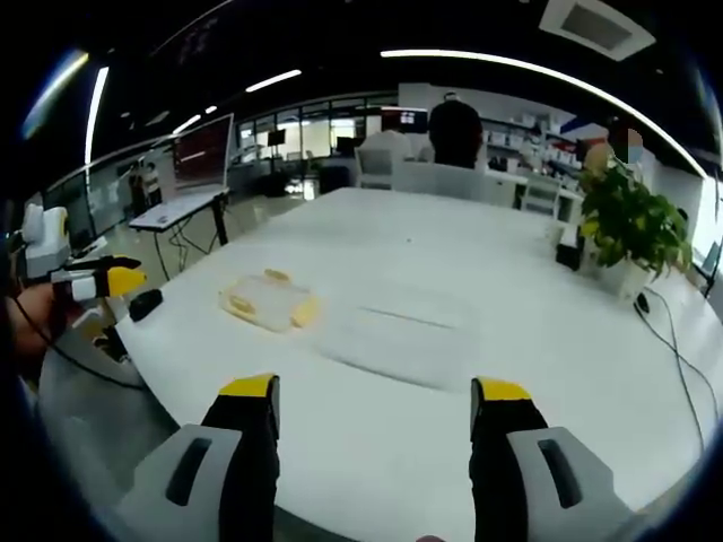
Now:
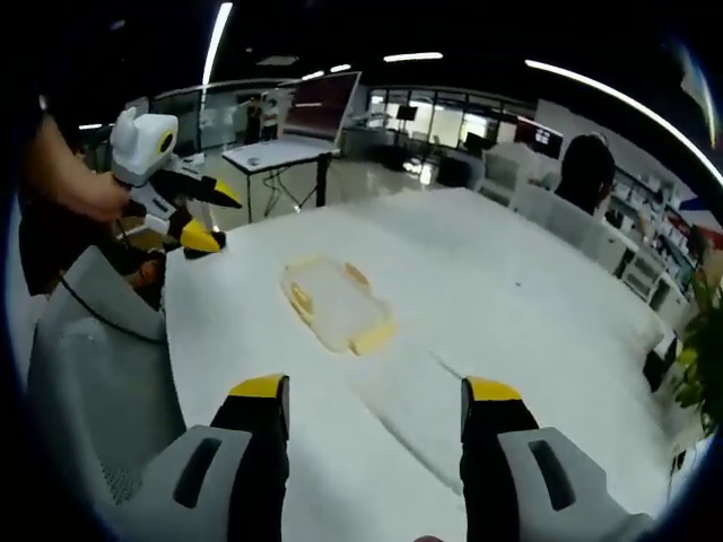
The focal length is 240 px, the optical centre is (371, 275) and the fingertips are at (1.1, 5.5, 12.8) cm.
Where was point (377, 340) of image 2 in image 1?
[312, 312]
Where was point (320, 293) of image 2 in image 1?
[253, 299]
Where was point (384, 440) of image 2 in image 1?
[350, 373]
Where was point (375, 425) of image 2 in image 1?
[339, 366]
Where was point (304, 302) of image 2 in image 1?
[244, 307]
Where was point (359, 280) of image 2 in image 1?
[280, 278]
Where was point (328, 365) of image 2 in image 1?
[280, 342]
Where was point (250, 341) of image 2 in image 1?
[214, 353]
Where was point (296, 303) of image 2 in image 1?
[238, 311]
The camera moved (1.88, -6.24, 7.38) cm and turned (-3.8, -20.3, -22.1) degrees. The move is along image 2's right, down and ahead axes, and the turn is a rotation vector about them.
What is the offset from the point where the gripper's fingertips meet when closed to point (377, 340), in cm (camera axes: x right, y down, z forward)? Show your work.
Same point in image 1: (312, 312)
Lens distortion: small
With the camera's turn undone = (312, 312) rotated by (3.8, 20.3, 22.1) degrees = (390, 287)
Shift in y = 287 − 340 = -53 px
Pixels from centre = 287 − 275 = 12 px
Depth = (focal length × move down − pixels from centre × move ahead) / shift = (240 × (-6.24) − 12 × 7.38) / (-53) = (-1497.6 − 88.56) / (-53) = -1586.16 / (-53) = 29.9 cm
Right of the camera ≈ 0.7 cm
Down from the camera ≈ 8.3 cm
From the fingertips = (right, down, depth) − fingertips = (0.7, 8.3, 29.9) − (1.1, 5.5, 12.8) = (-0.4, 2.8, 17.1) cm
Is that point where the fingertips would close? no
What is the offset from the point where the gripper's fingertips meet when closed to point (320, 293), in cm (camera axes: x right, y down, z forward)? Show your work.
Same point in image 1: (253, 299)
Lens distortion: small
With the camera's turn undone = (253, 299) rotated by (3.8, 20.3, 22.1) degrees = (347, 255)
Shift in y = 255 − 293 = -38 px
Pixels from centre = 255 − 275 = -20 px
Depth = (focal length × move down − pixels from centre × move ahead) / shift = (240 × (-6.24) − (-20) × 7.38) / (-38) = (-1497.6 − (-147.6)) / (-38) = -1350 / (-38) = 35.5 cm
Right of the camera ≈ -7.7 cm
Down from the camera ≈ 2.7 cm
From the fingertips = (right, down, depth) − fingertips = (-7.7, 2.7, 35.5) − (1.1, 5.5, 12.8) = (-8.8, -2.8, 22.7) cm
Is that point where the fingertips would close? no
